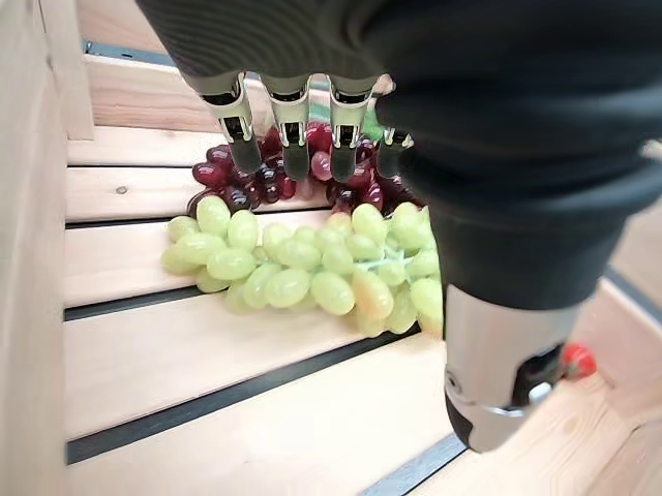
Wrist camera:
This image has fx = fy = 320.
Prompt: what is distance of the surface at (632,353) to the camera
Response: 26.9 cm

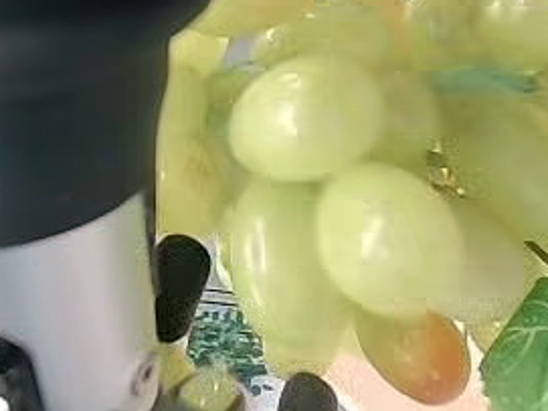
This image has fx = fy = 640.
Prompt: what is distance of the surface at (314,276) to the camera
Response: 11.4 cm

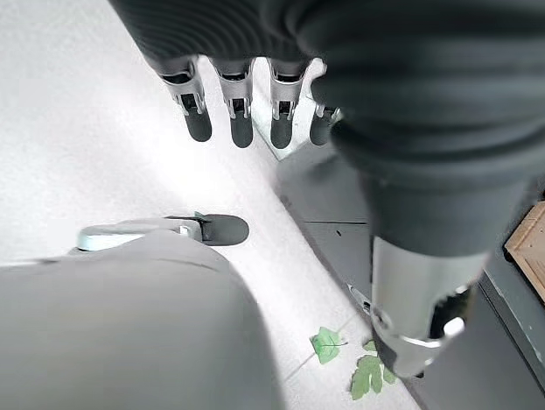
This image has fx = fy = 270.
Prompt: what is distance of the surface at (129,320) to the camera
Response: 12.4 cm

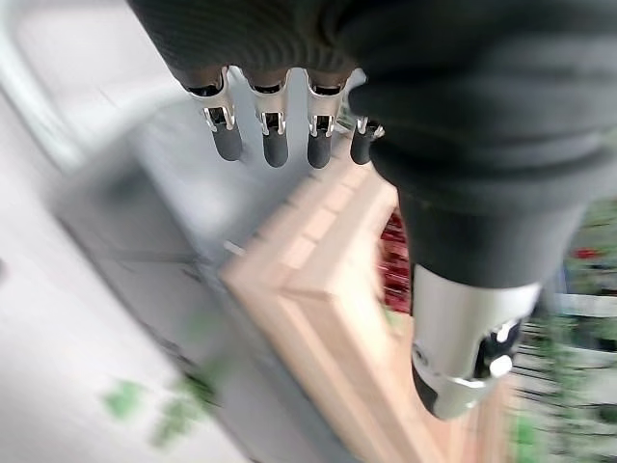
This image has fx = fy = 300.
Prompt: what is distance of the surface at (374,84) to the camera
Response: 6.1 cm

